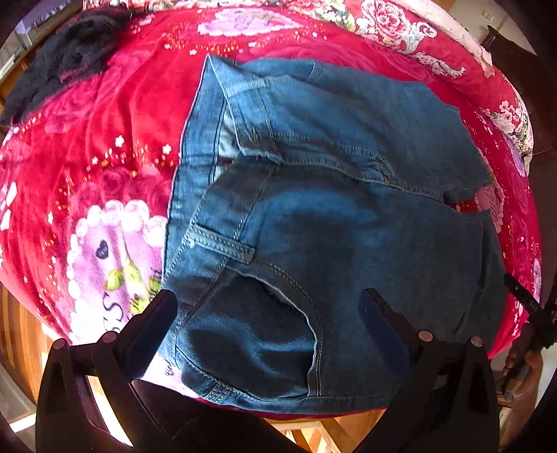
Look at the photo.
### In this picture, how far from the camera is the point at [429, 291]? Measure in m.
0.17

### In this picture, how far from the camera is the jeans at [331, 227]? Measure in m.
0.17

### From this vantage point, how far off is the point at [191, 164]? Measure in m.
0.19

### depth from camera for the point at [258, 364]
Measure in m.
0.11

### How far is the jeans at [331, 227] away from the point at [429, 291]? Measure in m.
0.13

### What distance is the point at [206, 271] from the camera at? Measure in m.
0.15

